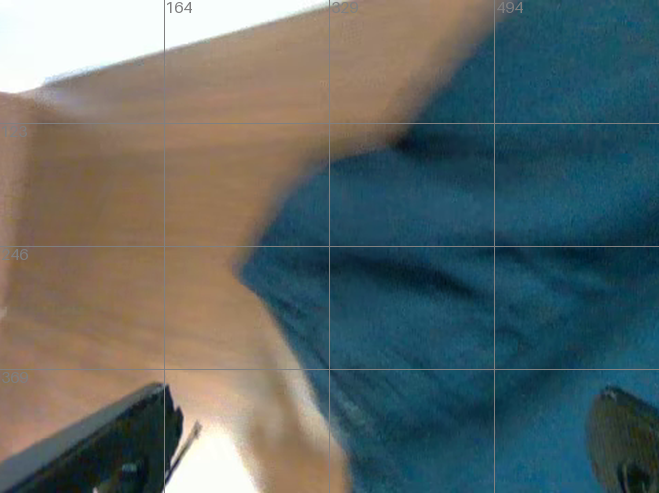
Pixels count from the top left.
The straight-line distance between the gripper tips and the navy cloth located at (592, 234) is 0.241 metres.
